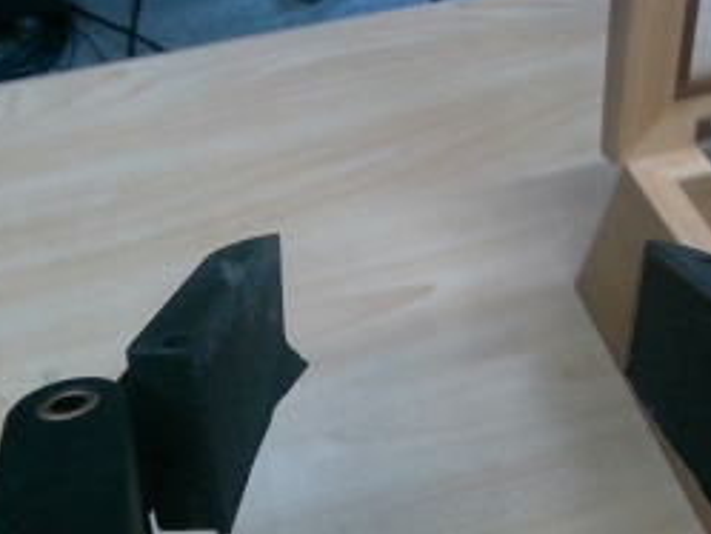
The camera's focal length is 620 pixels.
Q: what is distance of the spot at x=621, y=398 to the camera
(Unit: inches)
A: 8.9
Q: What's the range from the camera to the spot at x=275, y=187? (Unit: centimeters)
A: 29.7
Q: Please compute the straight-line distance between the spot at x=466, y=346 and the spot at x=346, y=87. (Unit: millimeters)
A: 166
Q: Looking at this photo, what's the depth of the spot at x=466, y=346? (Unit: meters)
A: 0.242
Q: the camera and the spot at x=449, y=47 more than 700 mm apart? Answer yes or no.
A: No
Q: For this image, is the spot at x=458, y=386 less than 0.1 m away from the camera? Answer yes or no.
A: No
